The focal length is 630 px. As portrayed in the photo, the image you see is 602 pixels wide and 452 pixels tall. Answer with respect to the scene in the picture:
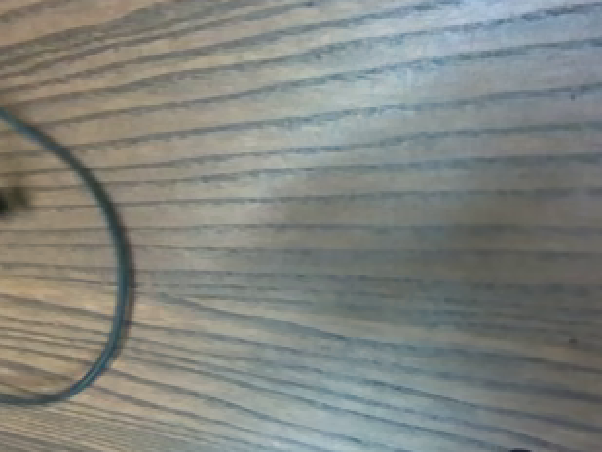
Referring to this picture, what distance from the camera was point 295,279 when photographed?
0.708ft

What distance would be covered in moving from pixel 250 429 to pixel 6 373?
0.112 m

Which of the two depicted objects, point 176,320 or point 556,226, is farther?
point 176,320

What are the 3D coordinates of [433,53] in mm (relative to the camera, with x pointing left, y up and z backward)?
(-37, 50, -194)

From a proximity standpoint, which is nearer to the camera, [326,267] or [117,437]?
[326,267]

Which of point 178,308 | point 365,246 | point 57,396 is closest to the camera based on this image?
point 365,246

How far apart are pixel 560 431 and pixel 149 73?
0.173m

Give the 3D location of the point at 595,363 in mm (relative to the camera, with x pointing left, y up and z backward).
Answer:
(-83, -40, -197)

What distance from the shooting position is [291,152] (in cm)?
20.9

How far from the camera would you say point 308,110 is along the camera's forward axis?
0.673ft

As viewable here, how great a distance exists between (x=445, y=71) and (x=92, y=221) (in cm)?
13.3

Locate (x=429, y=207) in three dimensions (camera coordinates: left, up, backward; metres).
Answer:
(-0.038, 0.005, -0.201)

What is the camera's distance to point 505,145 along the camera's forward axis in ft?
0.634

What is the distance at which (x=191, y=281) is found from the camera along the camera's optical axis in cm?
22.5

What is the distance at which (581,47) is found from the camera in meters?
0.185

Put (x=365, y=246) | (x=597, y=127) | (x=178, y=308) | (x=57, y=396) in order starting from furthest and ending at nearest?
(x=57, y=396) → (x=178, y=308) → (x=365, y=246) → (x=597, y=127)

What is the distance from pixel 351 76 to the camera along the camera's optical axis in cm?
20.0

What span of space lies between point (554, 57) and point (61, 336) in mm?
197

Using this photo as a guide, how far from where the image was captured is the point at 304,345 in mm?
219

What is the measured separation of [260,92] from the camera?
0.682 ft

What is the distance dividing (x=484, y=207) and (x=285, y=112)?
67 mm

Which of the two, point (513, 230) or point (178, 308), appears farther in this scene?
point (178, 308)

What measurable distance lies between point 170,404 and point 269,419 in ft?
0.131
